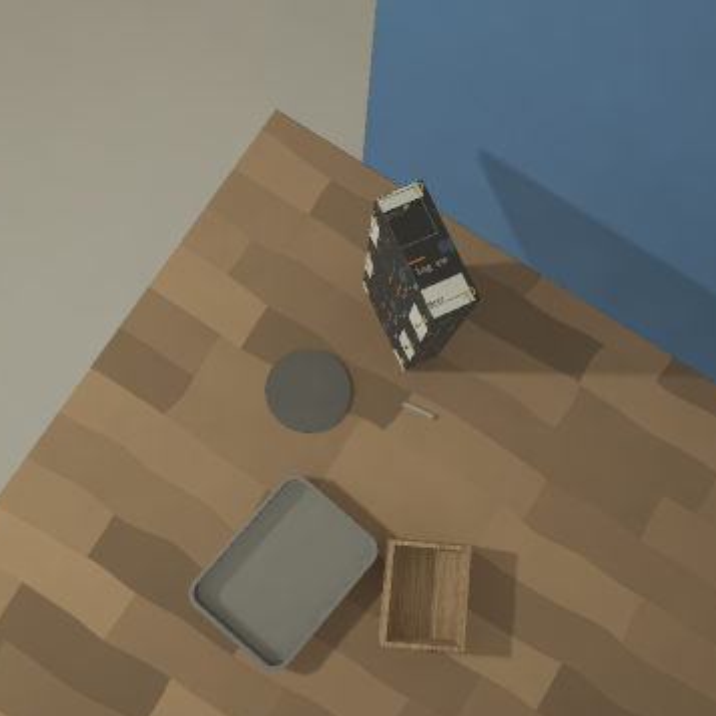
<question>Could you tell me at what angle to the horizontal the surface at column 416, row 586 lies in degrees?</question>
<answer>0</answer>
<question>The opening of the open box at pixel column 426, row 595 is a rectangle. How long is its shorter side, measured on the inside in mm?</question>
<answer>75</answer>
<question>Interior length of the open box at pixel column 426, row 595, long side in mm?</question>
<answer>96</answer>
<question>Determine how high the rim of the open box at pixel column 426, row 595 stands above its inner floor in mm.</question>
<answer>37</answer>
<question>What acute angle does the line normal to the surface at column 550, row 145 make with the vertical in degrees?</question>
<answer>90</answer>
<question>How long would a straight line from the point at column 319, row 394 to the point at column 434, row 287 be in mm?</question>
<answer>263</answer>
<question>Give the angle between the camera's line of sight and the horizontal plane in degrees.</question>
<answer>79</answer>
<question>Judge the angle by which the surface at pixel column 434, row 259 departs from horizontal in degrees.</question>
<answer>0</answer>
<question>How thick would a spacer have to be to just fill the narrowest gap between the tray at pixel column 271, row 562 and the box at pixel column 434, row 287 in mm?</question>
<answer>160</answer>
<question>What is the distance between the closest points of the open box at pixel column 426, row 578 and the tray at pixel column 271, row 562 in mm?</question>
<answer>11</answer>
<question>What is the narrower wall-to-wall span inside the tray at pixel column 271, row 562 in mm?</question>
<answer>118</answer>
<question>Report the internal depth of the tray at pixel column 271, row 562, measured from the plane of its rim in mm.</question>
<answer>22</answer>
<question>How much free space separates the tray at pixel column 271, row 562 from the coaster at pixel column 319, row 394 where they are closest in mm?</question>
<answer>47</answer>
